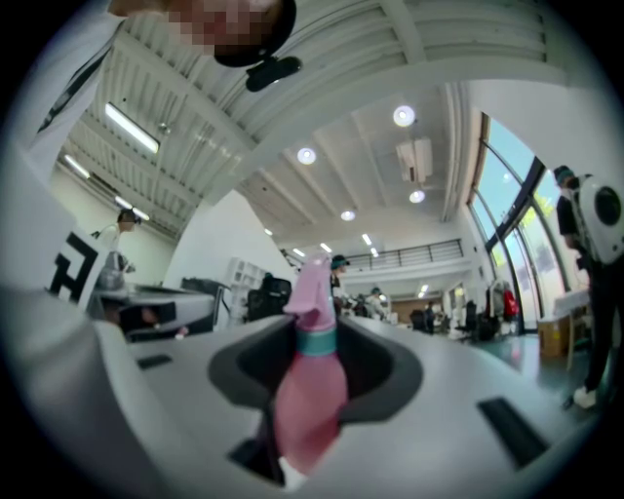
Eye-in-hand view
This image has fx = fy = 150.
Input: Please verify whether the lens is less than 20 ft from pixel 241,304.
a. Yes b. No
Output: a
Input: So how far is pixel 241,304 from pixel 361,238?
a. 20 ft b. 38 ft
Output: a
Input: What is the depth value of pixel 281,282?
a. 5 ft b. 3 ft c. 7 ft
Output: a
Input: Would you say pixel 361,238 sits under 50 ft away from the camera?
a. No b. Yes
Output: b
Input: Please tell me the depth of pixel 425,189 as seen from the camera.
a. 10 ft b. 3 ft c. 6 ft d. 16 ft
Output: d
Input: Tell me how far into the scene pixel 409,142 sits, measured from the camera.
a. 11 ft b. 16 ft
Output: a
